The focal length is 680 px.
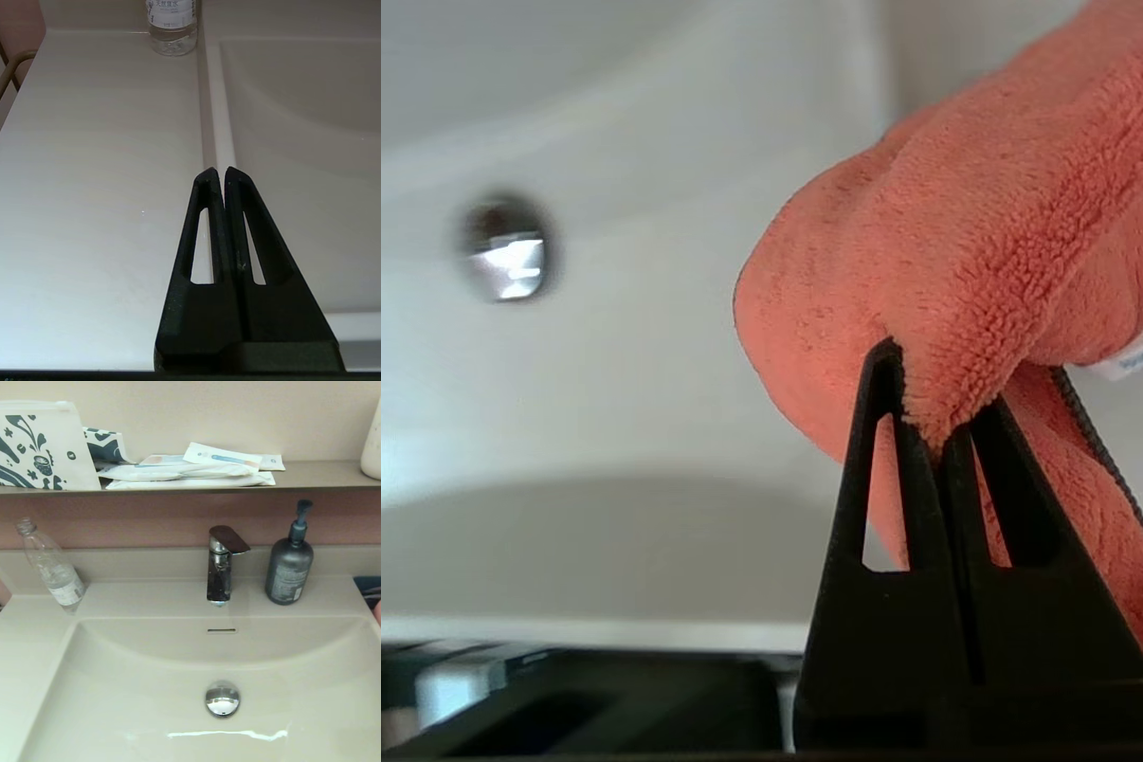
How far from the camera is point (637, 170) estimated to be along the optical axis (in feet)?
1.261

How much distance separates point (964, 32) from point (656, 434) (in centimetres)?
28.7

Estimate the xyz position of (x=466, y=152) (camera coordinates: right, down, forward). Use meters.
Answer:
(-0.180, -0.142, 0.459)

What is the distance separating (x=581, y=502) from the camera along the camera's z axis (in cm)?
46.9

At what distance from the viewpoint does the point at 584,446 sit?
18.75 inches

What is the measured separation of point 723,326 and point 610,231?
3.55 inches

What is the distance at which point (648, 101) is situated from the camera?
0.352 metres

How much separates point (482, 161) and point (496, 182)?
0.049 feet

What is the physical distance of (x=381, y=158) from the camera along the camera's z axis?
0.493 meters

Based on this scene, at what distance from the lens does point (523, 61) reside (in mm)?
371

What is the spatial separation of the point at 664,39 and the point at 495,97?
0.453 ft

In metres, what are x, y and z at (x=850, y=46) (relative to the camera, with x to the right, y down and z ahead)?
(0.037, -0.138, 0.279)

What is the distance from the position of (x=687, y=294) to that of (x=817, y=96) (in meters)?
0.144

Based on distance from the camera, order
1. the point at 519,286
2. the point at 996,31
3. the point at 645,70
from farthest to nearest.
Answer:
the point at 519,286
the point at 645,70
the point at 996,31

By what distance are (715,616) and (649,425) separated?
13.6 cm

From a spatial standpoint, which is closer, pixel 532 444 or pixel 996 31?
pixel 996 31

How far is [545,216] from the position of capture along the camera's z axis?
0.442 meters

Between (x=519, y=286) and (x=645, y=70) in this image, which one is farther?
(x=519, y=286)

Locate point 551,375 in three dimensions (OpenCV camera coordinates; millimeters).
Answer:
(-134, -3, 475)

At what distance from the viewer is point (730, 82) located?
31.6cm

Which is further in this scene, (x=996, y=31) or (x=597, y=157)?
(x=597, y=157)

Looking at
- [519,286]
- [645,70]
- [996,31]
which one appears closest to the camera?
[996,31]

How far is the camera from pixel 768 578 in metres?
0.363
